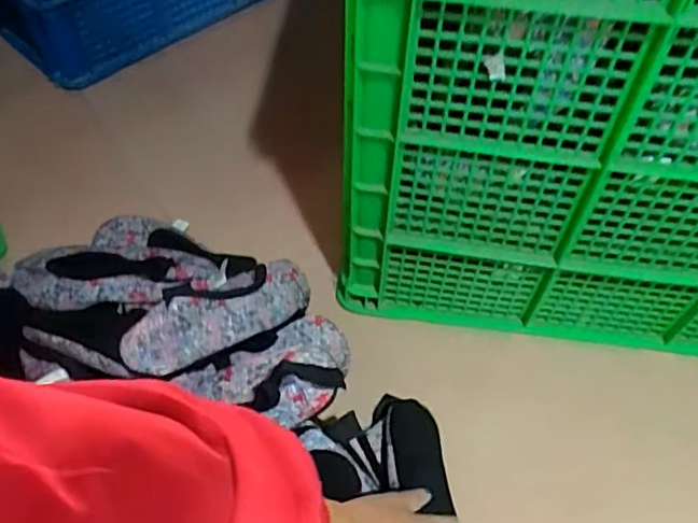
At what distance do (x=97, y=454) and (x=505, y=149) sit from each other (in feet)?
1.401

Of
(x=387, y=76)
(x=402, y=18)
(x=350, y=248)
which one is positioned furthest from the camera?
(x=350, y=248)

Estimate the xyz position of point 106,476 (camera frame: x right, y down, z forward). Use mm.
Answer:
(-114, 101, 299)

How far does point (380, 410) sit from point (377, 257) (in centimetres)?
17.4

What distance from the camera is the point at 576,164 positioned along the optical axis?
581mm

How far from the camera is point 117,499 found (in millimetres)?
302

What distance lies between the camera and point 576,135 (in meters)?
0.560

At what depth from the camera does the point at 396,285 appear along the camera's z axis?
0.780 meters

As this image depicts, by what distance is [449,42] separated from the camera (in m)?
0.510

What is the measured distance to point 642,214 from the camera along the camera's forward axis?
621 mm

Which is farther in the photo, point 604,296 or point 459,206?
point 604,296

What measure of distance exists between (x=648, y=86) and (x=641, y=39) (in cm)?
4.1

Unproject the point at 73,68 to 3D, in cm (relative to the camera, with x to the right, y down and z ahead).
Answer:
(-46.7, -32.8, 108.6)

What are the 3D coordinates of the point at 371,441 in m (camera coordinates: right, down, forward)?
(0.024, 0.197, 0.700)

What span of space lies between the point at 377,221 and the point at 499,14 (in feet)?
0.857

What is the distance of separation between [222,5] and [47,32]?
12.28 inches

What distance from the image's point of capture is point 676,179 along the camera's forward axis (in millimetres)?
581

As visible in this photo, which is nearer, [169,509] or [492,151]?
[169,509]

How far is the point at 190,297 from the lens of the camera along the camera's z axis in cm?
56.2

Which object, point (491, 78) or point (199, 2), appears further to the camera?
point (199, 2)

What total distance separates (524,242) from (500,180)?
0.094 metres

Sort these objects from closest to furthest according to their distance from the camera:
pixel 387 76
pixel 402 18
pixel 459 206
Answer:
pixel 402 18 < pixel 387 76 < pixel 459 206

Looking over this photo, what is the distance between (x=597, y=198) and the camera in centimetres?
60.0
